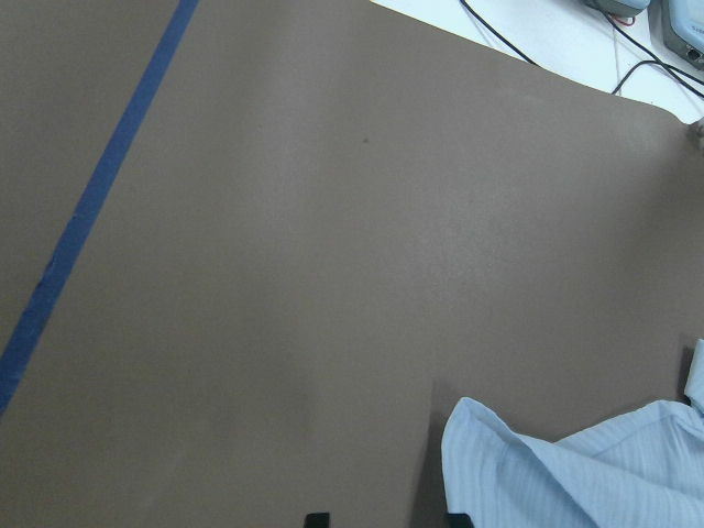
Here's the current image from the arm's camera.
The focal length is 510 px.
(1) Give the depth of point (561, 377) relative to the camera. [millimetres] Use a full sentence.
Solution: From the viewpoint of this photo, point (561, 377) is 271 mm away.
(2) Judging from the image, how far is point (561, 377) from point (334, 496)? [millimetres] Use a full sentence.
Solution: The real-world distance between point (561, 377) and point (334, 496) is approximately 136 mm.
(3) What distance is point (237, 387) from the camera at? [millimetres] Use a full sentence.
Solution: Relative to the camera, point (237, 387) sits at a depth of 222 mm.
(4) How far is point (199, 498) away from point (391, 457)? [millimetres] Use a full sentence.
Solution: The straight-line distance between point (199, 498) and point (391, 457) is 82 mm.
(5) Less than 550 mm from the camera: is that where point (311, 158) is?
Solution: Yes
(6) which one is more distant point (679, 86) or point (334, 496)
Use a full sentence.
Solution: Between point (679, 86) and point (334, 496), the greater distance from the camera belongs to point (679, 86).
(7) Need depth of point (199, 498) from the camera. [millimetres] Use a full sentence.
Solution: Point (199, 498) sits 201 mm from the camera.
